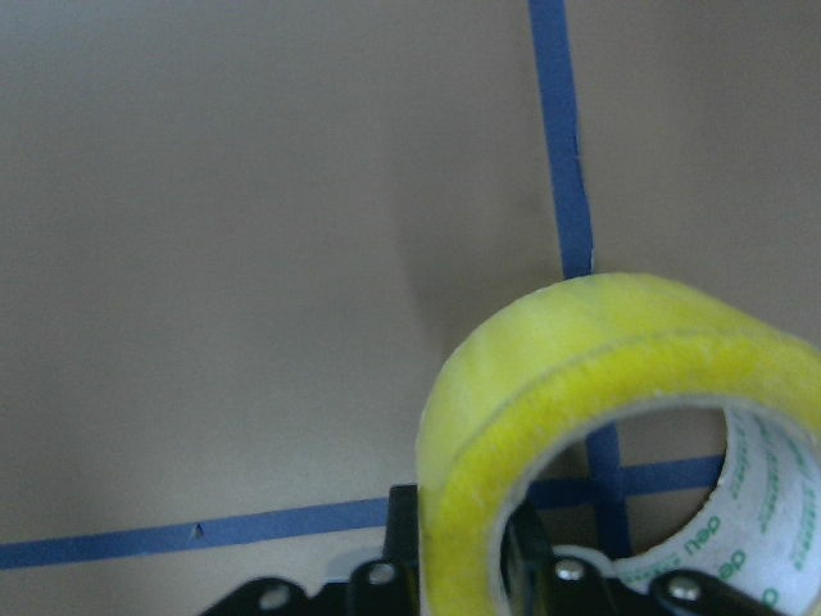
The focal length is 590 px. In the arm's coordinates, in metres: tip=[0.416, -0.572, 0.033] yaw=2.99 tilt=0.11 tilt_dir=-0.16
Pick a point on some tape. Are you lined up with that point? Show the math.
Tape: at (592, 352)
Going straight down, the gripper lands at: (458, 527)
Gap right in the picture: about 0.031 m
Gap up in the picture: about 0.051 m
Picture right, in the arm's axes = (cos(yaw), sin(yaw)) = (cos(2.99), sin(2.99)) = (-0.989, 0.151)
Picture up, in the arm's axes = (-sin(yaw), cos(yaw)) = (-0.151, -0.989)
Move = gap right * picture right + gap up * picture up = 0.031 * (-0.989, 0.151) + 0.051 * (-0.151, -0.989) = (-0.038, -0.046) m
Goal = tip + move = (0.416, -0.572) + (-0.038, -0.046) = (0.378, -0.618) m
Length of the move = sqrt((-0.038)^2 + (-0.046)^2) = 0.060 m
Lined up (within 0.02 m)? 0.060 >= 0.02, so no
